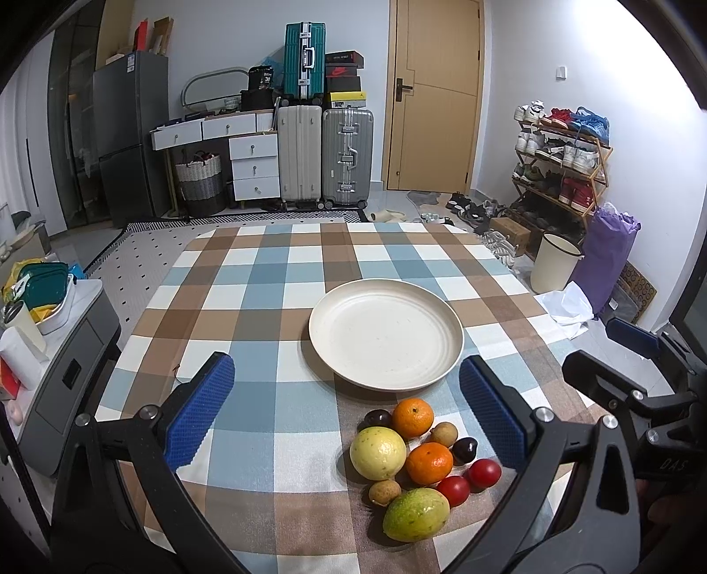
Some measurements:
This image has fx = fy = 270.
How far into the scene is the surface at column 329, row 285, counting from the camera (inches)?
Answer:
17.3 in.
Can you tell me whether the surface at column 209, row 103 or the surface at column 281, row 319 is closer to the camera?
Answer:
The surface at column 281, row 319.
How far back from the lens is the surface at column 235, row 117 (inches)?
Answer:
58.0 in.
Which one is more in the foreground, the surface at column 177, row 428 or the surface at column 557, row 181?
Answer:
The surface at column 177, row 428.
How far does the camera sit from the surface at column 507, row 244 (inches)?
Answer:
51.9 in.
